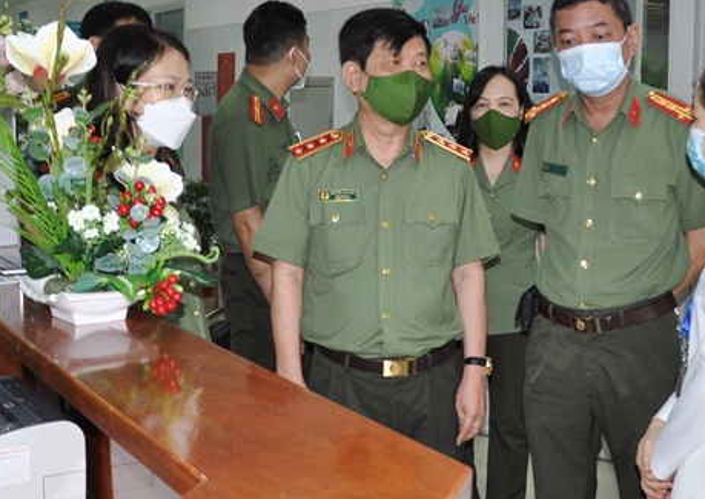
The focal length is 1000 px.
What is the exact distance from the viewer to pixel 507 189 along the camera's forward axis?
10.6 feet

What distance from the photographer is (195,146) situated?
9.16 m

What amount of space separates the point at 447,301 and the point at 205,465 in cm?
132

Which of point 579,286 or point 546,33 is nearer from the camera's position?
point 579,286

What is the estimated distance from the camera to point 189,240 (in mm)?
1897

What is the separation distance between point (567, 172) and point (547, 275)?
27cm

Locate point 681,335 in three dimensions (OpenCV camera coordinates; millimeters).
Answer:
(813, 213, 2464)

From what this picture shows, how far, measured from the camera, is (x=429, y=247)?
7.69ft

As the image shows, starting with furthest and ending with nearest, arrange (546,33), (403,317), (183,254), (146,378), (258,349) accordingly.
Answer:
(546,33) > (258,349) > (403,317) > (183,254) > (146,378)

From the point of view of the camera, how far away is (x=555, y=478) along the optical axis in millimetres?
2488

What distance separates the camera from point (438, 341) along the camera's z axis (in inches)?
92.6

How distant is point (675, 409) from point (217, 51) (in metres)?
7.02

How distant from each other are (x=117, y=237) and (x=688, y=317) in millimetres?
1181

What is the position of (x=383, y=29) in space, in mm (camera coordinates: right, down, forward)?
(72, -513, 2335)

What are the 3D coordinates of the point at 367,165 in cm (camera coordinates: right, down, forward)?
(4, -20, 239)

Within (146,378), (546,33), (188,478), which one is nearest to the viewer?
(188,478)

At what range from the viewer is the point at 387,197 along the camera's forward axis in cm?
236

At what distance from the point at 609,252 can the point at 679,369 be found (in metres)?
0.36

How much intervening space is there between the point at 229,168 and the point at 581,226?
1.34m

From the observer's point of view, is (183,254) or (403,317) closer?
(183,254)

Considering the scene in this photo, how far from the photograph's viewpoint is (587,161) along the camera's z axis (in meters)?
2.53

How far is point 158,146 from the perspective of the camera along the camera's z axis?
227 centimetres

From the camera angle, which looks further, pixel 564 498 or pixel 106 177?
pixel 564 498
